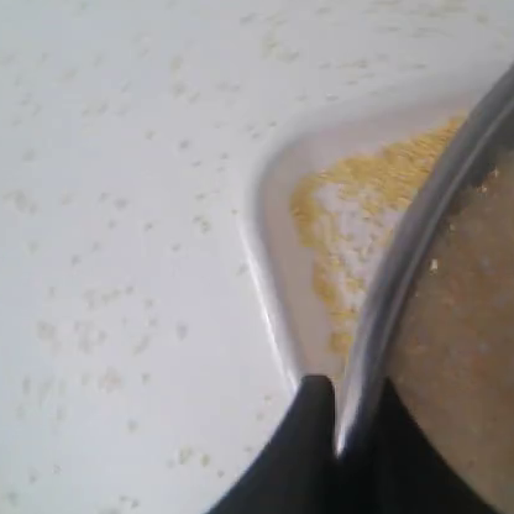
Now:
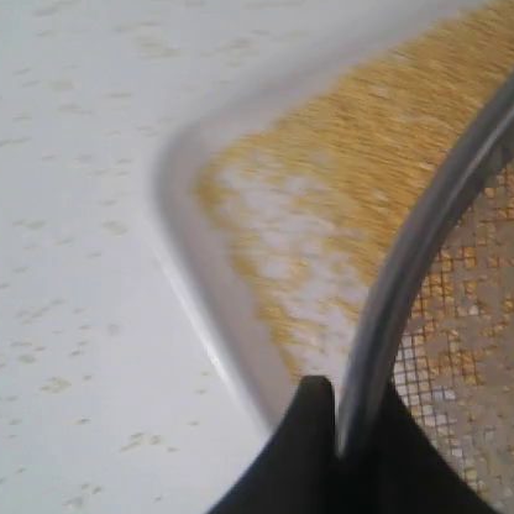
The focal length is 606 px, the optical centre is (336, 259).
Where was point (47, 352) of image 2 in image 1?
[107, 346]
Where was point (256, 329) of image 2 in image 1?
[329, 354]
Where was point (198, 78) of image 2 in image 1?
[313, 91]
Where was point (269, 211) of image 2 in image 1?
[363, 236]
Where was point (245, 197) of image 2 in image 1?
[340, 217]
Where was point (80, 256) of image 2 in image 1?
[159, 251]
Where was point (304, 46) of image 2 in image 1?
[425, 77]
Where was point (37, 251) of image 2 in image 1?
[115, 239]
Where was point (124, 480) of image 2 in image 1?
[165, 493]
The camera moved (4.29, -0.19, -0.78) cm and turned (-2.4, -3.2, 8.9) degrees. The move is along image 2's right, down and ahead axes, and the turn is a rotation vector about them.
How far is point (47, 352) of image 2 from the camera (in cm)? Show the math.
Match in image 1: (107, 346)
Lens distortion: small
Without the rotation = (107, 346) rotated by (2.4, 3.2, -8.9) degrees = (160, 350)
Parallax in x = 160 - 47 = 113 px
Pixels from centre = 160 - 336 = -176 px
Depth = (focal length · move right - pixels from centre · move ahead) / parallax = (606 · 4.29 - (-176) · (-0.78)) / 113 = (2599.74 - 137.28) / 113 = 2462.46 / 113 = 21.8 cm
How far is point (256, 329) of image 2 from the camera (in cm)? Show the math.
Match in image 1: (329, 354)
Lens distortion: small
Without the rotation = (329, 354) rotated by (2.4, 3.2, -8.9) degrees = (375, 326)
Parallax in x = 375 - 256 = 119 px
Pixels from centre = 375 - 336 = 39 px
Depth = (focal length · move right - pixels from centre · move ahead) / parallax = (606 · 4.29 - 39 · (-0.78)) / 119 = (2599.74 - (-30.42)) / 119 = 2630.16 / 119 = 22.1 cm
